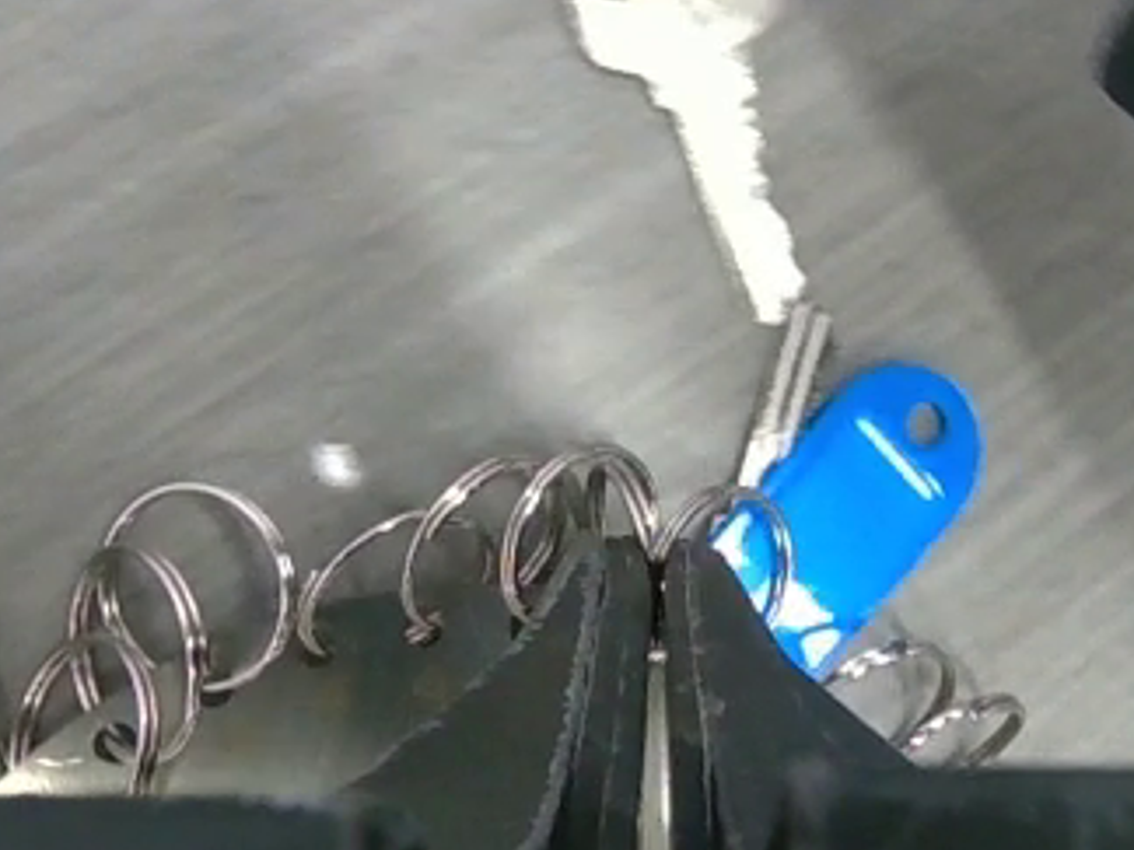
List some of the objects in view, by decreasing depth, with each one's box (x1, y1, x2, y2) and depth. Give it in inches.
metal key ring: [826, 637, 959, 749], 6.8 in
silver key: [732, 301, 833, 490], 6.6 in
blue key tag: [714, 364, 984, 679], 6.6 in
metal key ring: [497, 444, 662, 619], 6.4 in
metal key ring: [4, 626, 164, 798], 5.8 in
metal key ring: [66, 542, 214, 710], 5.8 in

